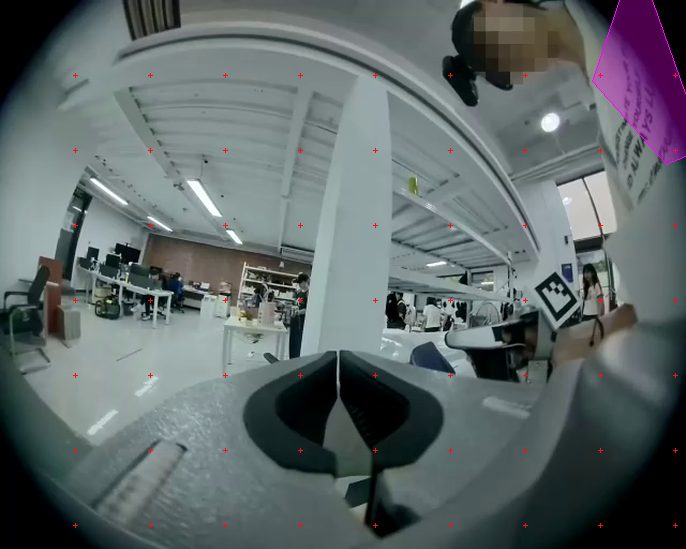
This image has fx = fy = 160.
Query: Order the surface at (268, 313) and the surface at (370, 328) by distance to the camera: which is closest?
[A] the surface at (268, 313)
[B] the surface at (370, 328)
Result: B
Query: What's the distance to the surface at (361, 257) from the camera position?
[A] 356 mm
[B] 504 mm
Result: B
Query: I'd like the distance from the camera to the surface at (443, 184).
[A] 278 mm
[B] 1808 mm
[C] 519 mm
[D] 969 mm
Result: B
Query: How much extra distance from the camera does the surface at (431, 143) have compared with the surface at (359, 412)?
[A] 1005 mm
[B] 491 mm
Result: A
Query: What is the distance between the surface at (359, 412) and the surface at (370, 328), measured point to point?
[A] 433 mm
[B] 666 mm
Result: A
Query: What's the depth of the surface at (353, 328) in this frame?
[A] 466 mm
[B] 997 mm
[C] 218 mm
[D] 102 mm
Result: A
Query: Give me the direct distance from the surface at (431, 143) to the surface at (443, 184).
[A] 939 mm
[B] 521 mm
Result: A
